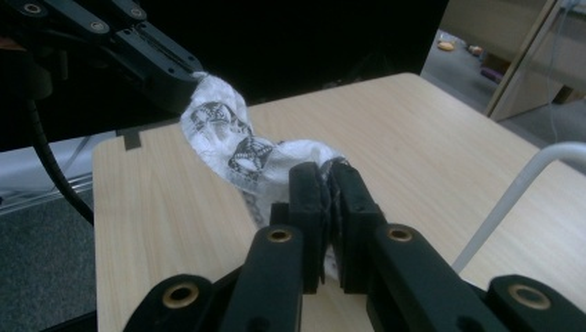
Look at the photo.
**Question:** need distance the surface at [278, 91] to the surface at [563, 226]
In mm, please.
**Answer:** About 1116 mm

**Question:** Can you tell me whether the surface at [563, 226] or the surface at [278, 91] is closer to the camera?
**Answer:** The surface at [563, 226]

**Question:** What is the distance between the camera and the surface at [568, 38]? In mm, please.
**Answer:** About 1241 mm

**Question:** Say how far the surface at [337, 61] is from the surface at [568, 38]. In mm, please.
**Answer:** About 947 mm

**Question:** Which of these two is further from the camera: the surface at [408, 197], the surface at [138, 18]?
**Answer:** The surface at [408, 197]

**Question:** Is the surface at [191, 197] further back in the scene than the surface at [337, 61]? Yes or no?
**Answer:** No

